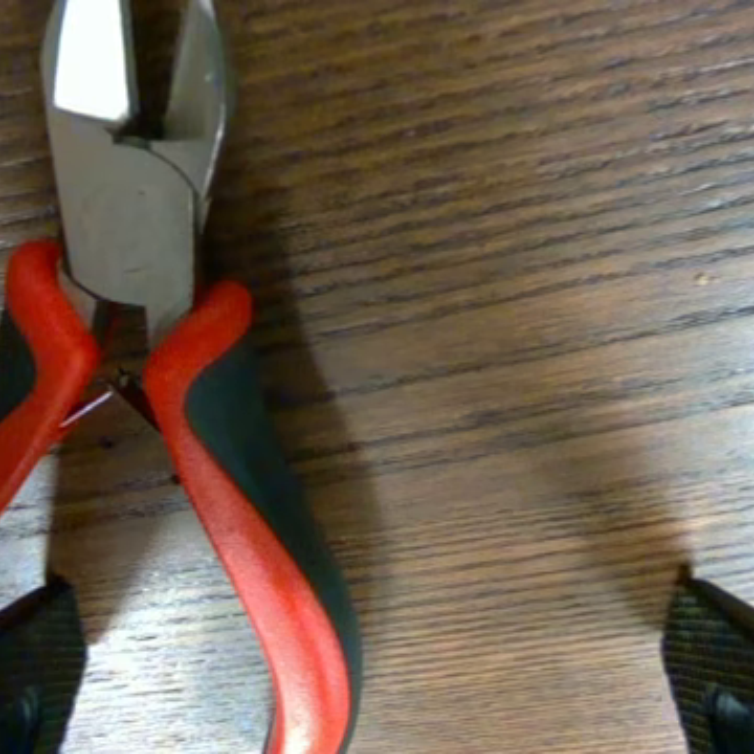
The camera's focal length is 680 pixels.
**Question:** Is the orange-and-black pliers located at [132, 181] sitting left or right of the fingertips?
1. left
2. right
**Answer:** 1

